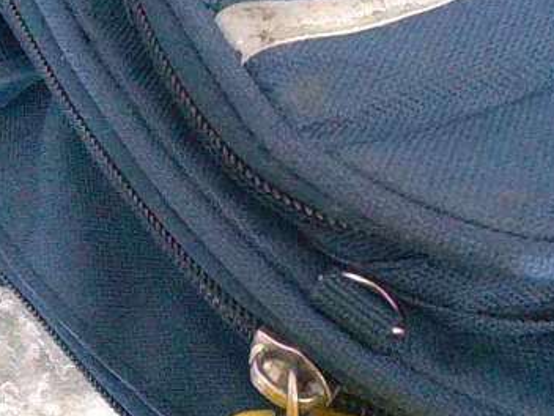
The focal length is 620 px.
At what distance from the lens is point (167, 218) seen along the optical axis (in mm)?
86

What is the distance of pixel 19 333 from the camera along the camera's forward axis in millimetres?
188

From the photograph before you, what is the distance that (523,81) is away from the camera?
0.104 metres

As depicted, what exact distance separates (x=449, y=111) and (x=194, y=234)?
4.6 centimetres

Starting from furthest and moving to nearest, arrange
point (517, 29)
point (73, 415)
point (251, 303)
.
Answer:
1. point (73, 415)
2. point (517, 29)
3. point (251, 303)

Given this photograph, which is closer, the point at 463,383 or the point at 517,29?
the point at 463,383

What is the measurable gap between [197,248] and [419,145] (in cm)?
3.7

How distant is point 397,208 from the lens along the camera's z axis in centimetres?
8.7

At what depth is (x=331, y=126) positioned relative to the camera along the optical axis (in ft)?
0.302

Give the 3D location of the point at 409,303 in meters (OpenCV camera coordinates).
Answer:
(0.018, 0.013, 0.085)

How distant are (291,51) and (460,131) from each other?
0.030m

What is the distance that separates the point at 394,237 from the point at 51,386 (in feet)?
0.456

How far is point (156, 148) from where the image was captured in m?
0.088

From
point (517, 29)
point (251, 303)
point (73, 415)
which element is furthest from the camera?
point (73, 415)

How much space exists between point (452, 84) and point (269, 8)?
0.032 metres

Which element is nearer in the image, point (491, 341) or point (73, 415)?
point (491, 341)

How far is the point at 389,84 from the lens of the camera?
3.83 inches

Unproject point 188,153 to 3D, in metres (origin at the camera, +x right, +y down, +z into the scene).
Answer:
(-0.013, -0.008, 0.088)

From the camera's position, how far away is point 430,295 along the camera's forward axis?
0.086 m

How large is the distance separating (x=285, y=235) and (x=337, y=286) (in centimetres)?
1.0

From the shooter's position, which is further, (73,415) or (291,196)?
(73,415)

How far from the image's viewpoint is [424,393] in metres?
0.082

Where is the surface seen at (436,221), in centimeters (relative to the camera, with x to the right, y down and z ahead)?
(2.2, 0.2, 8.7)
